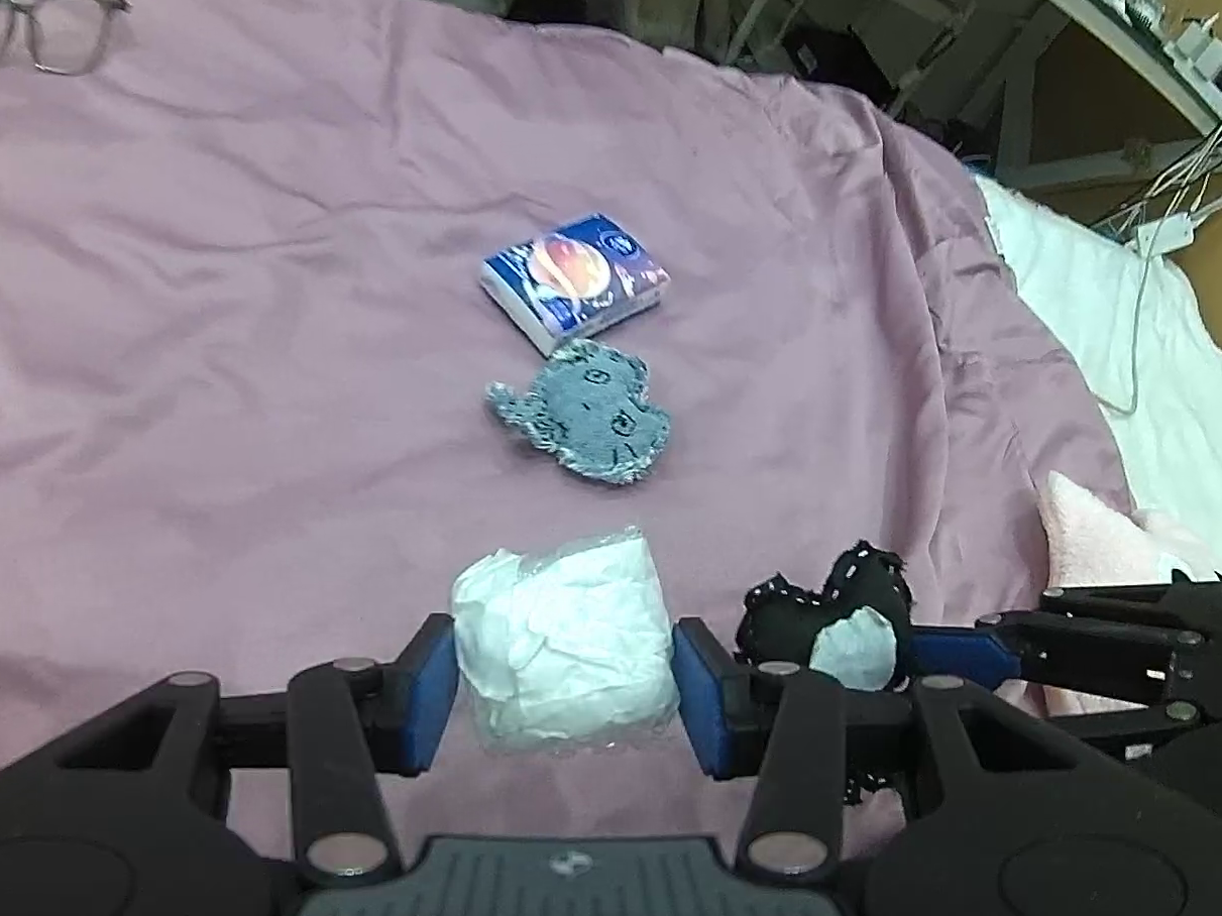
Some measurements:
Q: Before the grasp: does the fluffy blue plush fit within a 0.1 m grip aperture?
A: Yes
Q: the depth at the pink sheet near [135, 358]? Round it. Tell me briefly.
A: The pink sheet sits about 0.27 m away.
